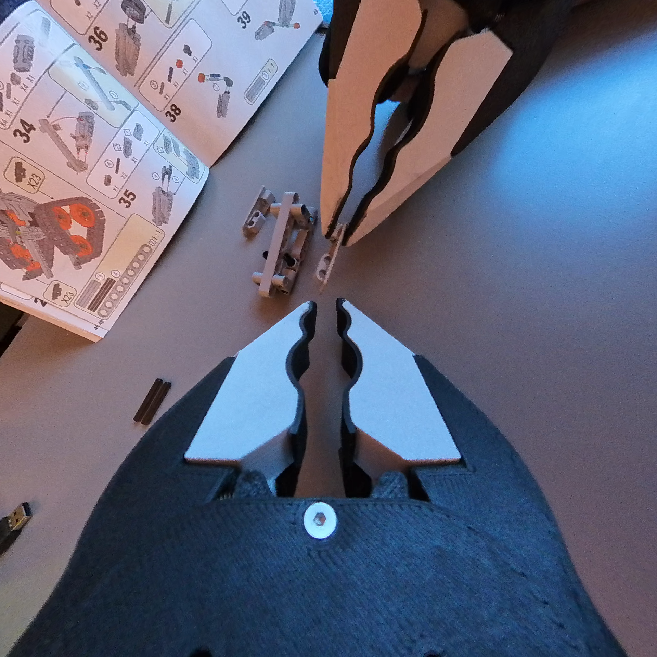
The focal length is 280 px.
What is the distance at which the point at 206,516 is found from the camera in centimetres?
5.1

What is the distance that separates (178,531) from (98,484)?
0.662 ft

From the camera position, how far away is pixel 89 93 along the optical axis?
18.4cm

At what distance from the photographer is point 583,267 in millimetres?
133

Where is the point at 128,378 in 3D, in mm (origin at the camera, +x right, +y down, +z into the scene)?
(-151, 38, 208)

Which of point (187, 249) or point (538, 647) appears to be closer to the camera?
point (538, 647)

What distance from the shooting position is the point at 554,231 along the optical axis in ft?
0.467

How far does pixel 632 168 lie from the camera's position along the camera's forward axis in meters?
0.139

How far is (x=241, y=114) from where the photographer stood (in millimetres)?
245

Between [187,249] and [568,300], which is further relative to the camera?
[187,249]

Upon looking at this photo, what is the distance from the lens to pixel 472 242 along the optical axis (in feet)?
0.508

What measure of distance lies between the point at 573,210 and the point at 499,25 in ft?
0.295

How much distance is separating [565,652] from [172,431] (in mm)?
81

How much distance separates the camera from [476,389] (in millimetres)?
132

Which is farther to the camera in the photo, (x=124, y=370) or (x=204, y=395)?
(x=124, y=370)

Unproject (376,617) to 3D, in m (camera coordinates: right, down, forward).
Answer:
(0.007, 0.042, 0.040)

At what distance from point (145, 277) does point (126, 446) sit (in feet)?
0.446
